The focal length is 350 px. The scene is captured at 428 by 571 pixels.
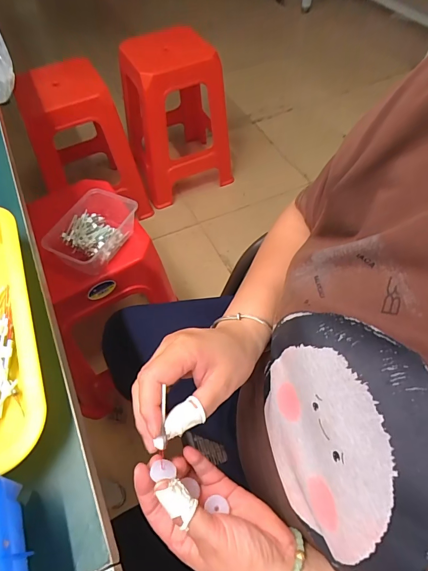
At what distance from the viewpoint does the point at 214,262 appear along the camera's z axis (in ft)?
4.30

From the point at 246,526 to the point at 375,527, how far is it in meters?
0.10

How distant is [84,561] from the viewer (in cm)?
20.1

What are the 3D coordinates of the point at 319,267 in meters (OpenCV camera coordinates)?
(0.081, -0.013, 0.282)

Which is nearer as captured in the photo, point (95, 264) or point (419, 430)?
point (419, 430)

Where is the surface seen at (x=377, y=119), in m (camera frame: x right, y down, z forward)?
(0.117, -0.118, 0.272)

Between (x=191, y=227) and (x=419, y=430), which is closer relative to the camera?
(x=419, y=430)

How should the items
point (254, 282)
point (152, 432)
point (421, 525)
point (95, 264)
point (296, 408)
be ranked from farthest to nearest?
point (95, 264)
point (254, 282)
point (296, 408)
point (152, 432)
point (421, 525)

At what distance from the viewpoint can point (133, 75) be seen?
3.666 feet

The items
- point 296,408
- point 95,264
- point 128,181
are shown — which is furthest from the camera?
point 128,181

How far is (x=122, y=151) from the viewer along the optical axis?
1.21 m

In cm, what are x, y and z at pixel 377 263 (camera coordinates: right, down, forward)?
(10.9, -1.4, 24.7)

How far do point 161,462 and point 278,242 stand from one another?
0.867 ft

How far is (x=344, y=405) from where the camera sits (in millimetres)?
232

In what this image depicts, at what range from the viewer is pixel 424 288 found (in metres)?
0.23

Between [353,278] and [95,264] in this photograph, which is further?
[95,264]

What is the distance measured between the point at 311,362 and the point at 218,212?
117.4 centimetres

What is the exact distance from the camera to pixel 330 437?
23.6 centimetres

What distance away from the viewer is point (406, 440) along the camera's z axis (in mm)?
203

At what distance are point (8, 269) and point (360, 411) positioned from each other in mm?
315

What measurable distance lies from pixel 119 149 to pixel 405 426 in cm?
119.9

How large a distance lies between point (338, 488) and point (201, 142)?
1.61 meters

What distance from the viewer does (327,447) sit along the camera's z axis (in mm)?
238
